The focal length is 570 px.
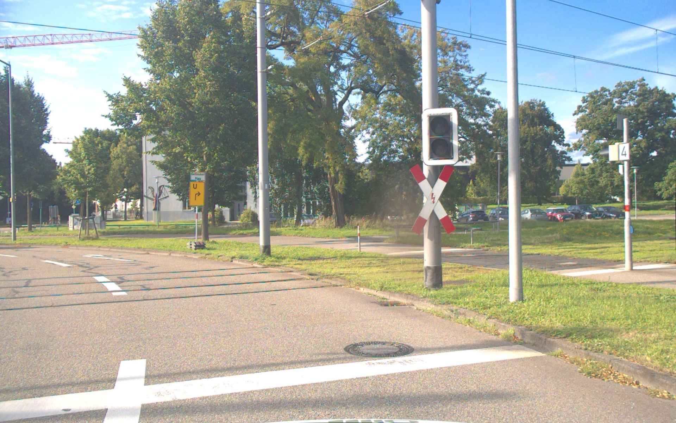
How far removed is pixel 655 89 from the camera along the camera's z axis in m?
72.2

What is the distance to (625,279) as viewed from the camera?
38.2ft

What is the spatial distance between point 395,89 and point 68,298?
27410 millimetres

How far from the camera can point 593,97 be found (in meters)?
75.0

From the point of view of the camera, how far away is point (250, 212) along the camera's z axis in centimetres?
6282

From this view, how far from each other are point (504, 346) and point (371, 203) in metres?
35.4

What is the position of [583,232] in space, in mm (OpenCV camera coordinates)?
(12043, 1146, 28573)

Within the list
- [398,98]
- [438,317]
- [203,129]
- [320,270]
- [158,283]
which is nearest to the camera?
[438,317]

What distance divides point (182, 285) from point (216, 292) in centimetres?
149

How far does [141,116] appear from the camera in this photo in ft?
72.1

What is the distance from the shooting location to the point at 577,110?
75610 millimetres

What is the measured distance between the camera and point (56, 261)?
18.9 m

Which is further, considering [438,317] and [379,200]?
[379,200]

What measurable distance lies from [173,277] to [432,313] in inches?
295

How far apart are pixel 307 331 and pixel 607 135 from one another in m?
73.2

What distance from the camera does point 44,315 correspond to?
874 centimetres

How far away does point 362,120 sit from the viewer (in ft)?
123

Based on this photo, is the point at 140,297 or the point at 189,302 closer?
the point at 189,302

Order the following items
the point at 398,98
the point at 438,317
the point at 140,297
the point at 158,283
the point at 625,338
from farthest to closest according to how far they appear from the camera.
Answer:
the point at 398,98
the point at 158,283
the point at 140,297
the point at 438,317
the point at 625,338

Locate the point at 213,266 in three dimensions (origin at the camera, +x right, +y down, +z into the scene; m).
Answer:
(-3.77, 1.61, 16.45)

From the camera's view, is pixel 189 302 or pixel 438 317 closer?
pixel 438 317

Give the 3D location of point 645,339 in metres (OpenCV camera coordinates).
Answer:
(3.22, 1.33, 6.05)

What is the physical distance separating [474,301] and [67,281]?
934cm
